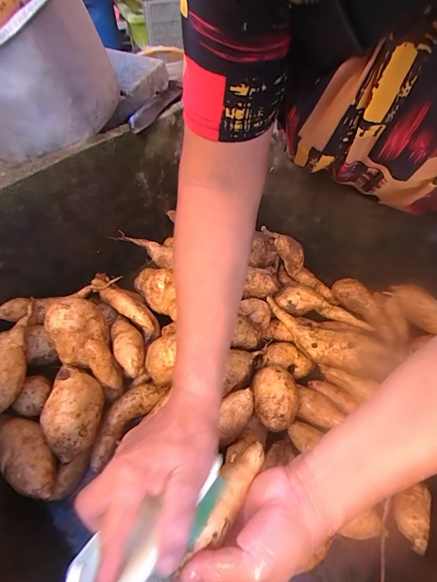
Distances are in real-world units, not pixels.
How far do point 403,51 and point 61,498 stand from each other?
1.596 ft

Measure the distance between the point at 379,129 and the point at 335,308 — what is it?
0.292 m

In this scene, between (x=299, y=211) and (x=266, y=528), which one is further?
(x=299, y=211)

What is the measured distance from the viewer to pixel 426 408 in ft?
0.769

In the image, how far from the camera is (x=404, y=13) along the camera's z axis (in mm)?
174

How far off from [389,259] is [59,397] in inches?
18.28

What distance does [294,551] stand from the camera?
22.6 centimetres

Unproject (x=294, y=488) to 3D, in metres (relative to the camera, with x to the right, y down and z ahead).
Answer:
(0.059, 0.154, 0.250)

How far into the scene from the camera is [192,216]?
30.0 cm

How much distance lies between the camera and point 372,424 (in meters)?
0.251

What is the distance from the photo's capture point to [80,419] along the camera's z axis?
34.7 centimetres

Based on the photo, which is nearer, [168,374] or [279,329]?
[168,374]

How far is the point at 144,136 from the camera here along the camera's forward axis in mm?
509

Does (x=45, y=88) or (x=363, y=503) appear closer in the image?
(x=363, y=503)

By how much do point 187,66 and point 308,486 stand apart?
1.094ft

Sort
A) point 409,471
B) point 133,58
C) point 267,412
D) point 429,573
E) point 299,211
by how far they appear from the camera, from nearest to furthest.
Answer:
point 409,471 < point 429,573 < point 267,412 < point 299,211 < point 133,58

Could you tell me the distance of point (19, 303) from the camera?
0.422 m

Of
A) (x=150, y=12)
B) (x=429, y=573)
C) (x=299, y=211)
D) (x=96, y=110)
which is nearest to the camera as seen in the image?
(x=429, y=573)

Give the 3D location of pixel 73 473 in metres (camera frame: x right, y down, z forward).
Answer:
(-0.164, 0.206, 0.362)

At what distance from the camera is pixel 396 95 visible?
0.207m

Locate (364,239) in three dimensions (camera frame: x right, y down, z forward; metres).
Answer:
(0.207, -0.073, 0.455)

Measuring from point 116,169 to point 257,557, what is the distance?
493 millimetres

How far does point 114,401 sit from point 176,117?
1.495 ft
